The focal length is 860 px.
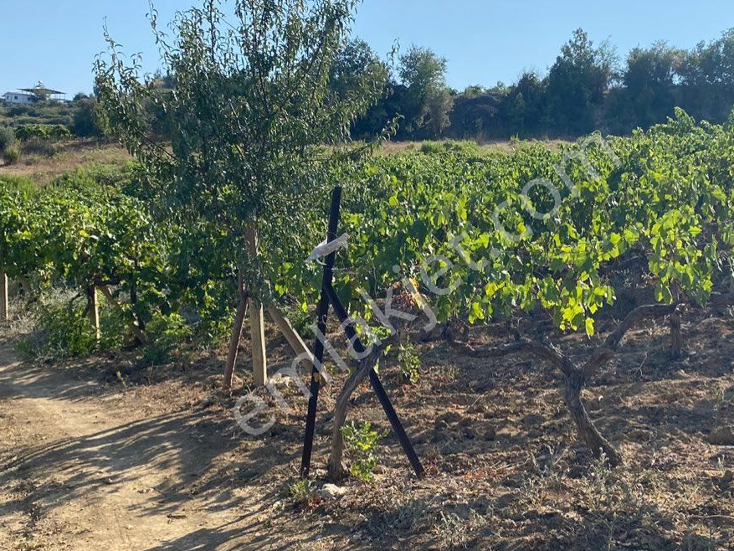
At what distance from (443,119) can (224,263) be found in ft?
114

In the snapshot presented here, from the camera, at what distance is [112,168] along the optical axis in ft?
112

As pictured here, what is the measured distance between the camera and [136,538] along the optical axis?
582cm

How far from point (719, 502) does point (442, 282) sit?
7.93 ft

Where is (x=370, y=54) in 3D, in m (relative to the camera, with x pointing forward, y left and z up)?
(8.46, -0.04, 2.14)

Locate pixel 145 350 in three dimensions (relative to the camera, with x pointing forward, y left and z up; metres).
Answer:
(10.71, 2.68, -0.92)

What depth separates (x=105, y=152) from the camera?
42.3 meters

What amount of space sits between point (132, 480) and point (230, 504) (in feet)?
3.67

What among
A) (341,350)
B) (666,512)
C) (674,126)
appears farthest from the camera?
(674,126)

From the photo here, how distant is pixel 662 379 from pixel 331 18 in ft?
15.0

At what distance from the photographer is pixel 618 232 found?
7.45 m

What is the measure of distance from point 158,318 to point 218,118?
4.10 meters

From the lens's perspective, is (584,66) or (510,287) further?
(584,66)

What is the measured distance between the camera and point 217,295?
9.97m

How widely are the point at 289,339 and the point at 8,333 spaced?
7258 millimetres

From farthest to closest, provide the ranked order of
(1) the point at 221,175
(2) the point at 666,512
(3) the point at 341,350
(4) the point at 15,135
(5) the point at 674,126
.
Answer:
(4) the point at 15,135
(5) the point at 674,126
(3) the point at 341,350
(1) the point at 221,175
(2) the point at 666,512

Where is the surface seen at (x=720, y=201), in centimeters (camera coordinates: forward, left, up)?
(843, -355, 75)

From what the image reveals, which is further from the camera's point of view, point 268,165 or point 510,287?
point 268,165

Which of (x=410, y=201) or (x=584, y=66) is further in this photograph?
(x=584, y=66)

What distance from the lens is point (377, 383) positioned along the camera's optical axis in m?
6.38

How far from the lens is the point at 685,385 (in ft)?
25.5

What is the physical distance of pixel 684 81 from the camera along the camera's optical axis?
38991 mm

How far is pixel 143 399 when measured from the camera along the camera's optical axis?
371 inches
